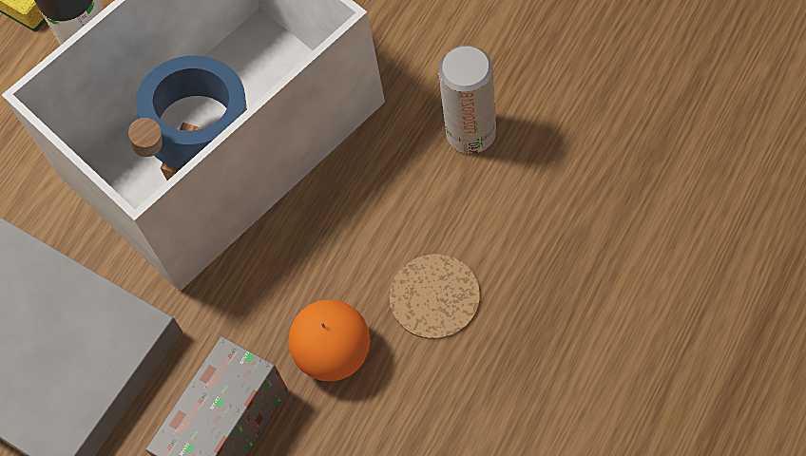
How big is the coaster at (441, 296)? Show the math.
Physical size ≈ 8.9 cm
Opposite edges: (390, 296), (479, 296)
Apparent size = 479 − 390 = 89 px
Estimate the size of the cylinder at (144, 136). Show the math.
Physical size ≈ 3.7 cm
Opposite edges: (142, 118), (147, 156)
Apparent size = √((147 − 142)² + (156 − 118)²) = 38 px
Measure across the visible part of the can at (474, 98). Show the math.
Physical size ≈ 5.1 cm
Opposite edges: (442, 101), (493, 97)
Apparent size = √((493 − 442)² + (101 − 97)²) = 51 px
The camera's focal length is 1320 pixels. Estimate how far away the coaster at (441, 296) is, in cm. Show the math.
Distance from the camera = focal length × physical size / apparent size = 1320 × 8.9 / 89 = 132.0 cm
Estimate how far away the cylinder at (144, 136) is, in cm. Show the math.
Distance from the camera = focal length × physical size / apparent size = 1320 × 3.7 / 38 = 128.5 cm
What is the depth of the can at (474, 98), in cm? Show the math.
Distance from the camera = focal length × physical size / apparent size = 1320 × 5.1 / 51 = 132.0 cm
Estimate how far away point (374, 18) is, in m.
1.476
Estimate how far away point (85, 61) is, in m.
1.321
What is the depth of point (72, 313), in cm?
131.0
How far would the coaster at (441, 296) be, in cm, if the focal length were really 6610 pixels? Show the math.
Distance from the camera = focal length × physical size / apparent size = 6610 × 8.9 / 89 = 661.0 cm
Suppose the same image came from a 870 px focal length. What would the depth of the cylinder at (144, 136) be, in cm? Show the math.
Distance from the camera = focal length × physical size / apparent size = 870 × 3.7 / 38 = 84.7 cm
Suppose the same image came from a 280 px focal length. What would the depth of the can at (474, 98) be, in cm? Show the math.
Distance from the camera = focal length × physical size / apparent size = 280 × 5.1 / 51 = 28.0 cm
